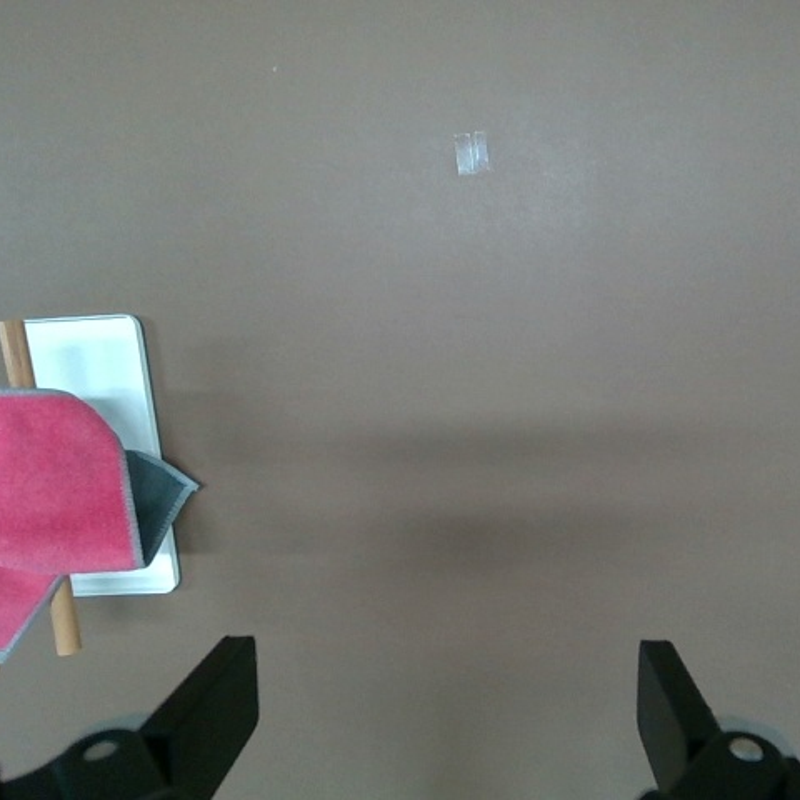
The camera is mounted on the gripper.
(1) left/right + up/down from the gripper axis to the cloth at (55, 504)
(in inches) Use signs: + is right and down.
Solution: -11.4, 1.1
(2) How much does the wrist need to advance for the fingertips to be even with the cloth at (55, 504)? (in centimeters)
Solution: 27.2
